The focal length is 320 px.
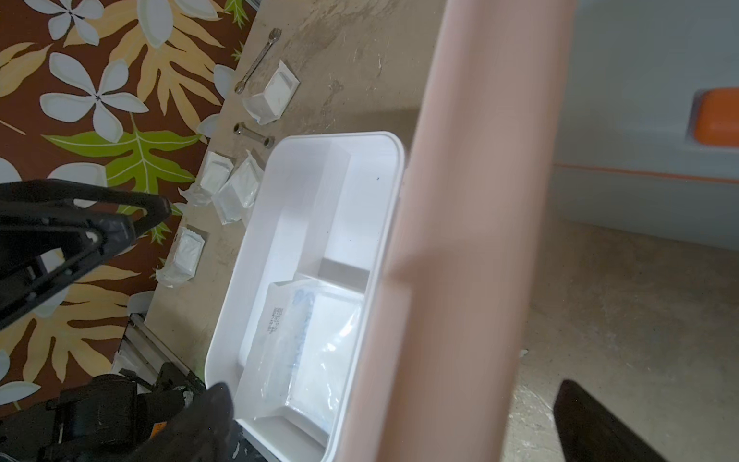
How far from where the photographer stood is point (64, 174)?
596 millimetres

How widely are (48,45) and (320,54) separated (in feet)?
1.47

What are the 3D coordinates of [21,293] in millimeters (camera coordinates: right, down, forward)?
(-165, 27, 167)

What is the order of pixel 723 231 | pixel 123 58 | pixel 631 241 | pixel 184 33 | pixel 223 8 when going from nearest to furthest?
1. pixel 723 231
2. pixel 631 241
3. pixel 123 58
4. pixel 184 33
5. pixel 223 8

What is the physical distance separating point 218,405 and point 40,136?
2.355ft

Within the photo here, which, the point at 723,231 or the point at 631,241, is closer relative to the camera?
the point at 723,231

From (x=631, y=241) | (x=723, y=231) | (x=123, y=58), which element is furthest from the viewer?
(x=123, y=58)

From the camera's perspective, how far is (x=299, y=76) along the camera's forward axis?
0.57 metres

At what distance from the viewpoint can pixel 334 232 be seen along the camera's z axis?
273 millimetres

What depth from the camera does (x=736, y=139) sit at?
0.342 ft

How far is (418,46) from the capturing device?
1.359 feet

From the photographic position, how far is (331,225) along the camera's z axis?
27.6 cm

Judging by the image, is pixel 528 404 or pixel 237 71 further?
pixel 237 71

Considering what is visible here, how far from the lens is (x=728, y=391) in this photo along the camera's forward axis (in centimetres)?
19.0

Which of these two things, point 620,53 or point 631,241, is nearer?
point 620,53

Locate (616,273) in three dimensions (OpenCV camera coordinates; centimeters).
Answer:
(18.9, 3.0, 23.7)

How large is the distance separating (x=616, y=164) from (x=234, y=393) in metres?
0.31

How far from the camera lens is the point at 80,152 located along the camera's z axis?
0.61m

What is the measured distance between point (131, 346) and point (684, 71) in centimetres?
85.3

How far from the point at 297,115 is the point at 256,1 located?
17.14 inches

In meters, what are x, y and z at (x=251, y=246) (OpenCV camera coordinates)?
(-0.107, 0.013, 0.306)

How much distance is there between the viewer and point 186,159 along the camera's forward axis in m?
0.74

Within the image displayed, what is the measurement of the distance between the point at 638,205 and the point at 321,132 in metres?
0.41
